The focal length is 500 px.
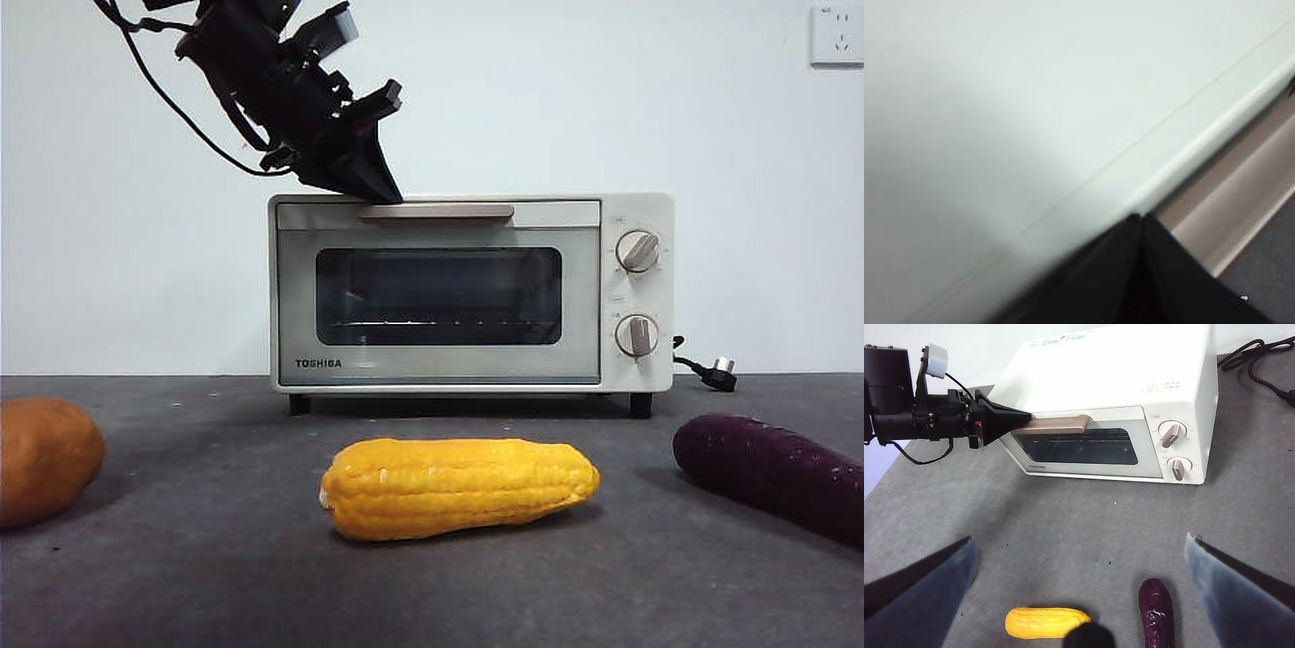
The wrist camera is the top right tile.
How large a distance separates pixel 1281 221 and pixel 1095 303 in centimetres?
30.0

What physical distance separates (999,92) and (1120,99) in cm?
3.5

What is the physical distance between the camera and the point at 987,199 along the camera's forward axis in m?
0.131

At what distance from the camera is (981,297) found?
0.389 feet

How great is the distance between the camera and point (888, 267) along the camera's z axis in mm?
123

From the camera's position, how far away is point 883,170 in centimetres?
13.6

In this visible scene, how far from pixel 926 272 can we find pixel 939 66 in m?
0.063

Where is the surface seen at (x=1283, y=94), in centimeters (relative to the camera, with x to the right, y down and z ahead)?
(7.2, -2.4, 16.9)

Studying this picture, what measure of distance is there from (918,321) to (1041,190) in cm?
3.9

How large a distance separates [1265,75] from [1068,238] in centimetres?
8.0

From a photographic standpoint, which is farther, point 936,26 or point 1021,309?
point 936,26

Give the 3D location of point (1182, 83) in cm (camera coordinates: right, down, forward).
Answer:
(3.1, -2.4, 14.9)

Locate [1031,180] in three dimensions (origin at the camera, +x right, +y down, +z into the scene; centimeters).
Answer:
(-1.2, 0.5, 13.3)

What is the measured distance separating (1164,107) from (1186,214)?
0.104ft

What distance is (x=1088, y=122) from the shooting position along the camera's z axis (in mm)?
142

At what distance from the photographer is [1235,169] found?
151 mm

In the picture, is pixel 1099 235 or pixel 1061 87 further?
pixel 1061 87

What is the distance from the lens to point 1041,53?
0.156 meters

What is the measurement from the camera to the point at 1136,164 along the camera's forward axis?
135 millimetres

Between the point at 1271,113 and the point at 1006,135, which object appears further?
the point at 1271,113

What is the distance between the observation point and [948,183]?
0.133 metres
